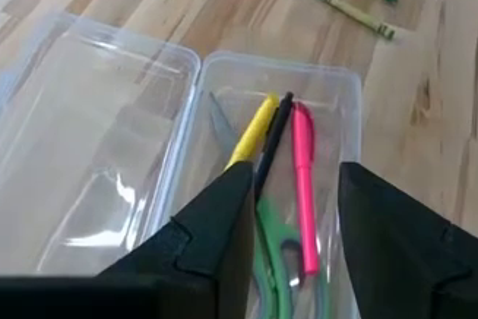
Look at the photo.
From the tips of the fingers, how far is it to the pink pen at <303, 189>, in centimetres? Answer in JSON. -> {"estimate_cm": 25.0}
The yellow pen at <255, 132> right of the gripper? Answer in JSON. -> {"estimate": false}
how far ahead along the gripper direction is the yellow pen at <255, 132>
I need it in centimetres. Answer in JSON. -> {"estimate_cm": 26.0}
